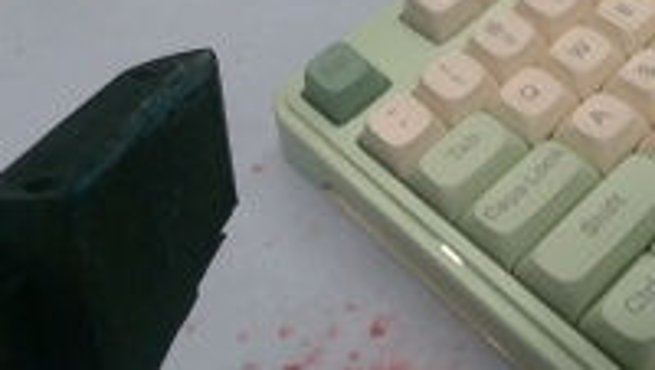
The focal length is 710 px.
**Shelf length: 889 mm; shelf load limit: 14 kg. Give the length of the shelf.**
The shelf is 889 mm long.

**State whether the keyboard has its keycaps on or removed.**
Keycaps on

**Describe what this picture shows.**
A pale green keyboard with cream and green keys sits on a light surface marked with reddish spots, with a dark gripper part at the left.

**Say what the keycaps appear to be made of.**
The keycaps appear to be made of plastic.

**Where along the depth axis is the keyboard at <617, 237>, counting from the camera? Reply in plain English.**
The distance between the lens and the keyboard at <617, 237> is 14.4 centimeters.

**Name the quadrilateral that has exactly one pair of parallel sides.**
A trapezoid (trapezium)

